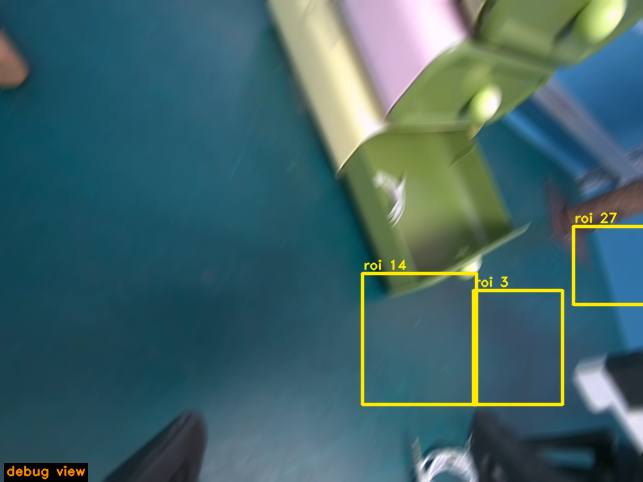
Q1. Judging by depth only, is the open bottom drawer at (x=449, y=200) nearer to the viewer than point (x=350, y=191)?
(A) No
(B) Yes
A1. (A)

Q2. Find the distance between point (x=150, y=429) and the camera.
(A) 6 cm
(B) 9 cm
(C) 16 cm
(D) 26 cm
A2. (C)

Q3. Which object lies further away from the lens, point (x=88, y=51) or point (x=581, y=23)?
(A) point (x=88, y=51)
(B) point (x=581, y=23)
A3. (A)

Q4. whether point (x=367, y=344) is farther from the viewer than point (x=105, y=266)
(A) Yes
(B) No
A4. (A)

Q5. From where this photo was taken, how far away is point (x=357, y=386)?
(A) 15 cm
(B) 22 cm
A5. (B)

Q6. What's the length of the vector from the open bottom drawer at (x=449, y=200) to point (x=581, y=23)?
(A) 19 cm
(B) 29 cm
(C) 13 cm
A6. (A)

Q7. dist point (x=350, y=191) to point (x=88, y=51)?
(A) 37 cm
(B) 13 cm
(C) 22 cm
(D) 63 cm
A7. (C)

